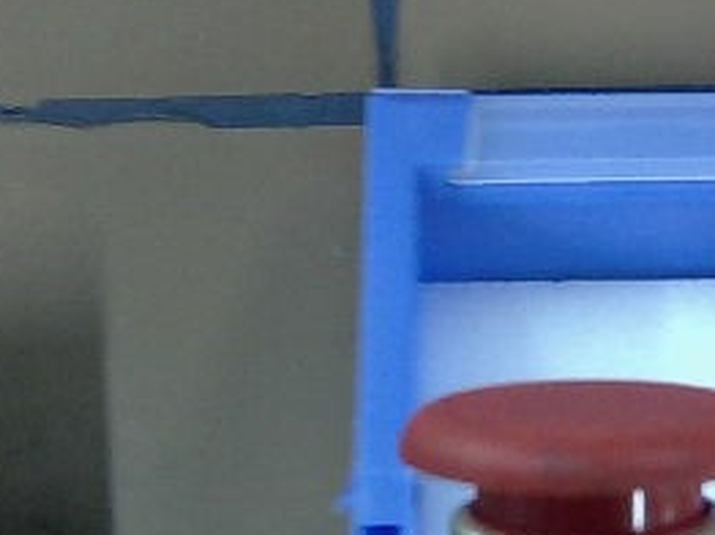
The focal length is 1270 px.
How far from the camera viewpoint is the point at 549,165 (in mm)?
326

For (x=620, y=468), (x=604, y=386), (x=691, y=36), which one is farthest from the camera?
(x=691, y=36)

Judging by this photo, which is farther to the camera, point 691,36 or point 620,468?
point 691,36

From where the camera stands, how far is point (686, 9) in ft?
1.291

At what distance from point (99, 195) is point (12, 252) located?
0.031 meters

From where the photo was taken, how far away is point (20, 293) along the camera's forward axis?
39.8 centimetres

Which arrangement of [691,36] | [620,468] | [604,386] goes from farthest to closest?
[691,36] > [604,386] > [620,468]

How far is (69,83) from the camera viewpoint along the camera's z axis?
0.401 metres

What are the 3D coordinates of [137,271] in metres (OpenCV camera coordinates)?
(-0.066, 0.002, 0.397)

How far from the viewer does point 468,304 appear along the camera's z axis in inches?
14.21

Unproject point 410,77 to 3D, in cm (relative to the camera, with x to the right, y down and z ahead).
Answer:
(1.7, -5.8, 39.6)

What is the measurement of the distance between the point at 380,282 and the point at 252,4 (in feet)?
0.461

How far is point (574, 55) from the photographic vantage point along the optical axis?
395 mm

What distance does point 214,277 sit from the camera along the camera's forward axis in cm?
39.6

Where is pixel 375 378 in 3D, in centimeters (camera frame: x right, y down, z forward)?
(0.4, 2.4, 27.0)

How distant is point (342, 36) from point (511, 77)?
0.174ft

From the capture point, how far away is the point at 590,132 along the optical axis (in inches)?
13.17

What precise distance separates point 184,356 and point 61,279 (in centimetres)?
4.3

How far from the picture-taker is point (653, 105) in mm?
342

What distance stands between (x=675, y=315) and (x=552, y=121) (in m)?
0.069
